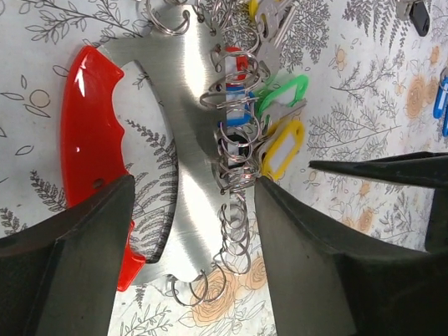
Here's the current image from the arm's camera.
Does the red handle at (91, 129) appear to the left or to the right of the black-tagged key at (420, 17) in the frame? left
In the frame, which way do you look from the black-tagged key at (420, 17) to find the red handle at (91, 129): down or up? down
Does a 13 cm forward stroke of the gripper leave the fingertips short of the black-tagged key at (420, 17)? yes
Would you say the red handle at (91, 129) is closer to the viewer than the black-tagged key at (420, 17), or farther from the viewer? closer
